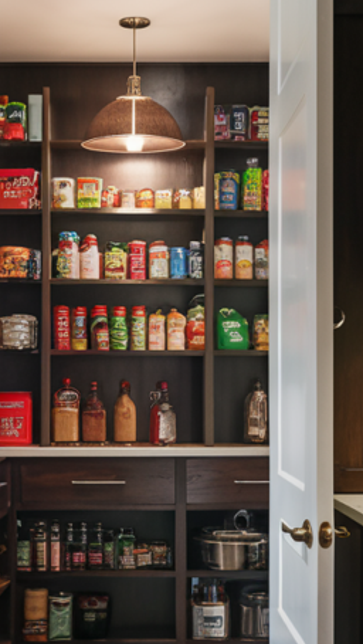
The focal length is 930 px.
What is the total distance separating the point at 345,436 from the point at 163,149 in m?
1.57

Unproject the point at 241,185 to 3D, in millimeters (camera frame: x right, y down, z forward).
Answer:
(264, -598, 4178)

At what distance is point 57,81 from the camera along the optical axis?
437 centimetres

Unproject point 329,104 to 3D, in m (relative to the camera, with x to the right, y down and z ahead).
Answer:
(0.31, -0.45, 2.01)

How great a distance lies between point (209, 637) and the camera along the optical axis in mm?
3827

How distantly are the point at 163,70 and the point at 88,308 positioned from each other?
3.78ft

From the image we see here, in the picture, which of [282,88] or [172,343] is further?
[172,343]

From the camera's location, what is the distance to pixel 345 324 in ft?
8.57

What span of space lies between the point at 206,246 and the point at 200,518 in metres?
1.22

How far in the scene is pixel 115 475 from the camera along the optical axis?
3796mm

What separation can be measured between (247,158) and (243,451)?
1.35 m

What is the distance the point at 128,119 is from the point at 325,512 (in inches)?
83.1

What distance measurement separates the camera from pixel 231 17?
3792 mm

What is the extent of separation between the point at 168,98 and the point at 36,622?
2.41 meters

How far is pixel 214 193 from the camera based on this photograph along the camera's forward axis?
4054mm

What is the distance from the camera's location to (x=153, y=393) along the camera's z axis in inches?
166

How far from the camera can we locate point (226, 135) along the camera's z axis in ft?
13.6

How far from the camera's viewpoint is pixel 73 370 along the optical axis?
4.24m

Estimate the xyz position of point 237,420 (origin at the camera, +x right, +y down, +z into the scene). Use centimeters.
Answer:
(26, 45, 426)

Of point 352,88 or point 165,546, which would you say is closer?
point 352,88

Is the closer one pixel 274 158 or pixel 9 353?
pixel 274 158
